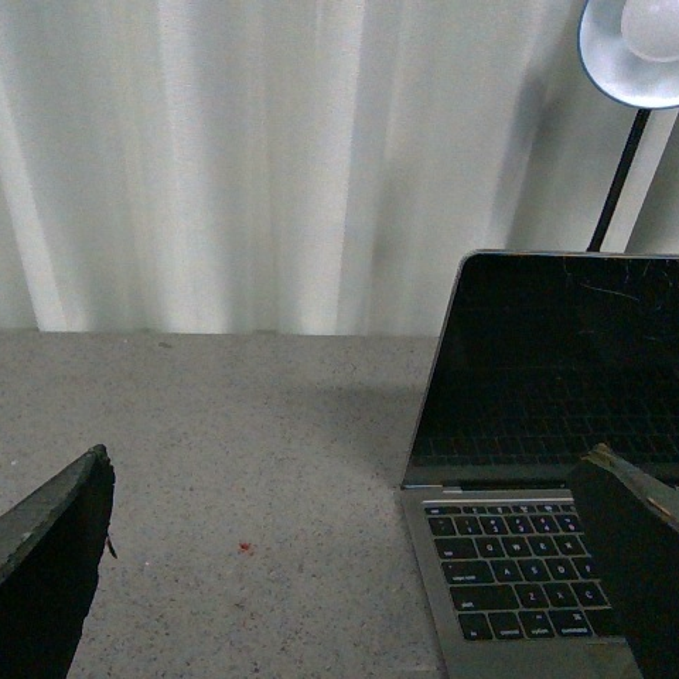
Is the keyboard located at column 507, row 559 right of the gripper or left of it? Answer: Right!
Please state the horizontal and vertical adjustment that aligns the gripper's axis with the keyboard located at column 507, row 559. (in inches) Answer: It's 5.3 inches to the right and 9.5 inches down.
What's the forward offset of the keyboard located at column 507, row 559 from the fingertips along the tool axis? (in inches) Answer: 7.0 inches along the approach axis.
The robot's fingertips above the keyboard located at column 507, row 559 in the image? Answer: Yes.
